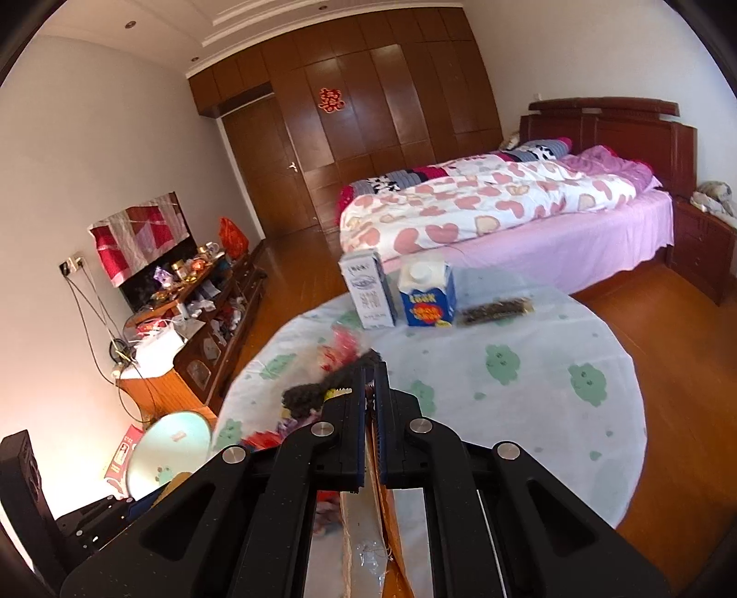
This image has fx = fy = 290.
Edge to edge, the milk carton at pixel column 362, row 268 spans 2.4 inches.
The z-distance from the camera to the milk carton at pixel column 362, row 268 is 16.6 inches.
